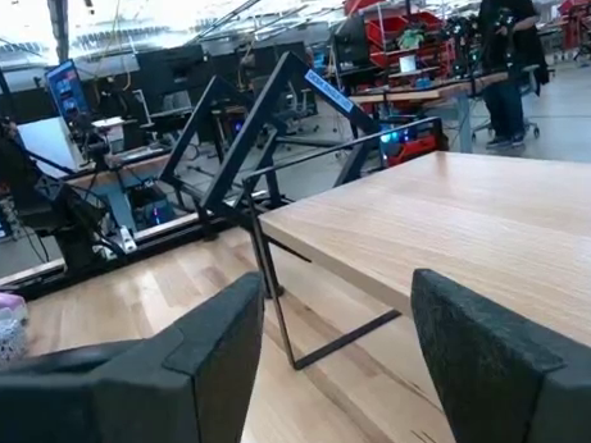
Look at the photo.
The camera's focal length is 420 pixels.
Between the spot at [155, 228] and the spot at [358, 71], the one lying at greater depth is the spot at [358, 71].
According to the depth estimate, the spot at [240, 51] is 320 cm from the camera.
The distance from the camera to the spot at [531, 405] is 6 cm.
